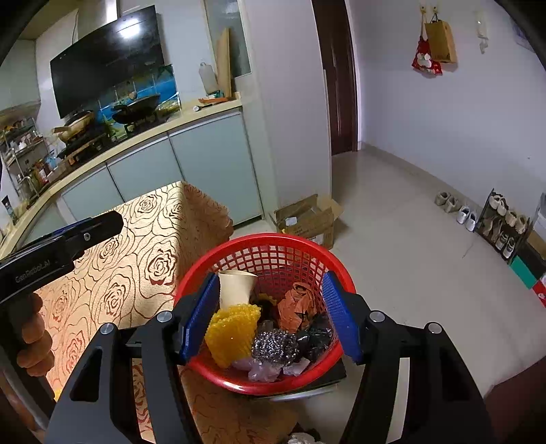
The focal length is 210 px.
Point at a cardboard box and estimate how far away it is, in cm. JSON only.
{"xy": [310, 218], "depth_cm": 99.0}
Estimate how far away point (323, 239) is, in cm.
104.7
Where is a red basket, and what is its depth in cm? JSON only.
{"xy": [283, 259], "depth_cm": 30.1}
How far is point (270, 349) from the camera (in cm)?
20.2
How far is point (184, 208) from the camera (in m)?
0.410
